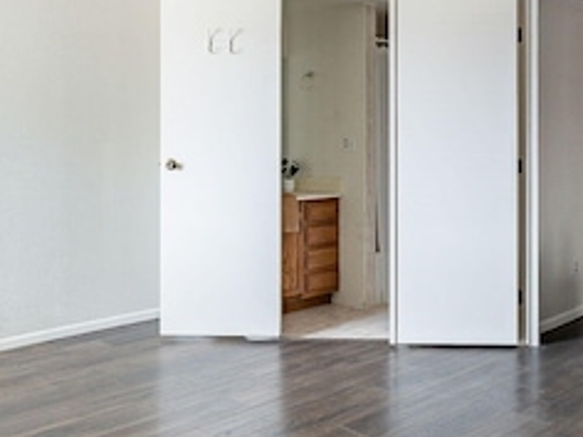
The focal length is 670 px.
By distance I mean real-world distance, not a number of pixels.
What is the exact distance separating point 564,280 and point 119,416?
9.24 ft

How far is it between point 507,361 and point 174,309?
1823mm

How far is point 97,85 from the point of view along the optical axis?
155 inches

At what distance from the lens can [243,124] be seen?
3824mm

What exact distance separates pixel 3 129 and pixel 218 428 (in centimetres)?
202

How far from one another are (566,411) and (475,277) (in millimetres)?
948

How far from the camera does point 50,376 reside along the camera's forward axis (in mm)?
3333

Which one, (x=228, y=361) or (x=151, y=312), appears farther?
(x=151, y=312)

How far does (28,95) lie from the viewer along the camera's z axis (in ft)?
12.0

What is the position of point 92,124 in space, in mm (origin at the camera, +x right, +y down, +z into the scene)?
(-1217, -580, 3956)

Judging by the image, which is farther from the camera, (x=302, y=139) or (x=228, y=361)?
(x=302, y=139)

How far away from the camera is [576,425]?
9.39ft

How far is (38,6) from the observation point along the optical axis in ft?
11.9

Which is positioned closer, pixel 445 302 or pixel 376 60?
pixel 445 302

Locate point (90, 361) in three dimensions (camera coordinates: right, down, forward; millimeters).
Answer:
(-1057, 722, 3548)

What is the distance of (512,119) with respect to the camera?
3.67 meters

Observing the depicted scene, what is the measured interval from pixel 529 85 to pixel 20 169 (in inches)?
113

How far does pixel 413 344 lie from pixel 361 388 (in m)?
0.75

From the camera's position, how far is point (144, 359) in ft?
11.8

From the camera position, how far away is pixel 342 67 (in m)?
4.66

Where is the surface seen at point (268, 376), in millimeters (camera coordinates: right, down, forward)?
(-127, 739, 3358)
